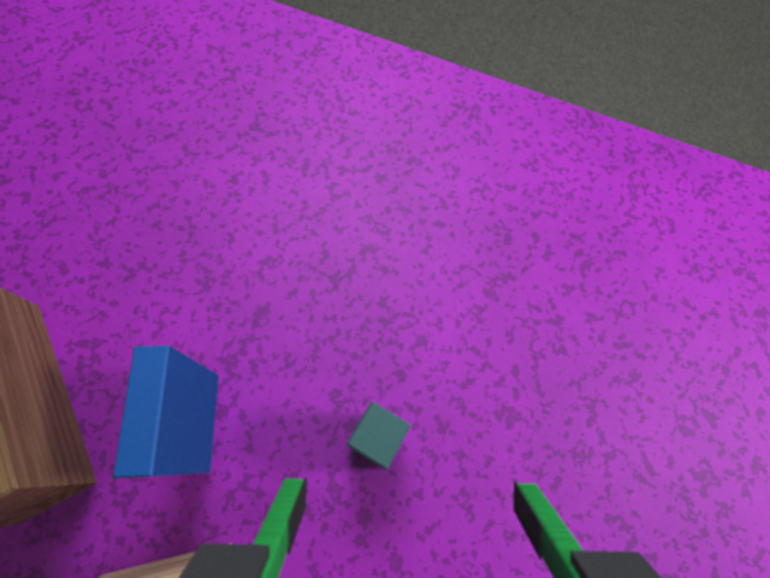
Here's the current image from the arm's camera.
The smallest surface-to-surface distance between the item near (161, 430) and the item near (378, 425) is 0.072 m.
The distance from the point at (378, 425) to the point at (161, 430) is 0.086 m.
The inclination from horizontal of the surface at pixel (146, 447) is 1°.
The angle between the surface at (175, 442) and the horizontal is 90°.
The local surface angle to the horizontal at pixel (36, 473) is 90°.
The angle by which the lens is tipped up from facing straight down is 21°.
